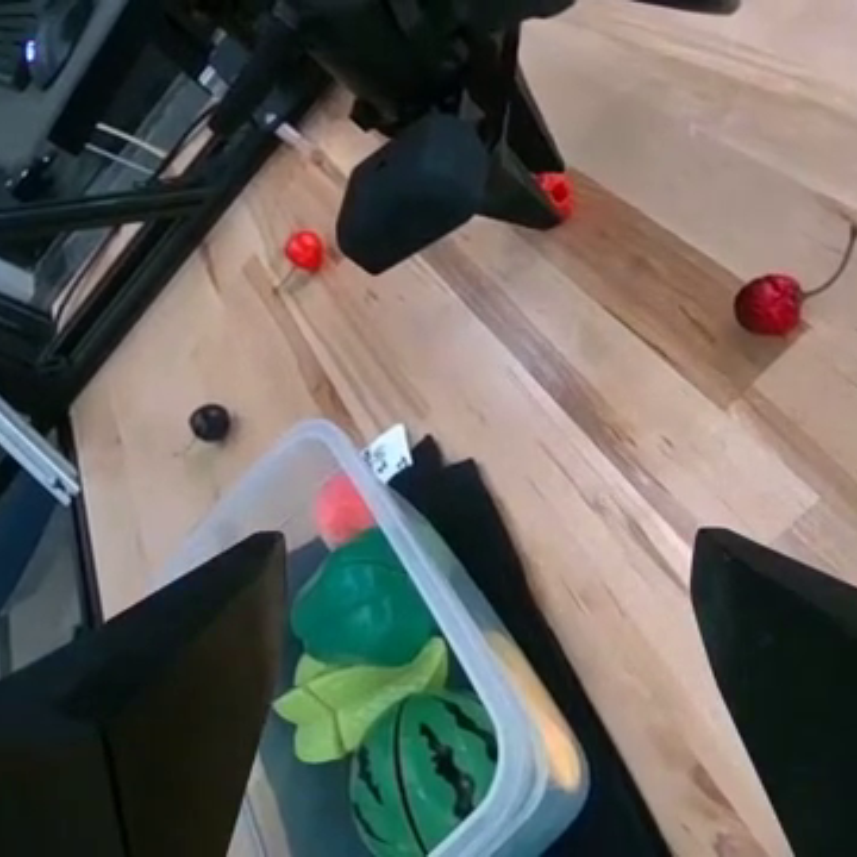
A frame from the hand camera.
**Let me know the depth of the small white tag at <389, 451>. In m, please.**
0.387 m

**Needed: the hand-frame displacement taking the fingertips to the stem at <827, 284>. In m, please.**
0.127 m to the right, then 0.009 m up, then 0.172 m forward

**Q: lateral offset of the small white tag at <389, 451> from the end effector's fingertips. In m, please.**
0.031 m to the left

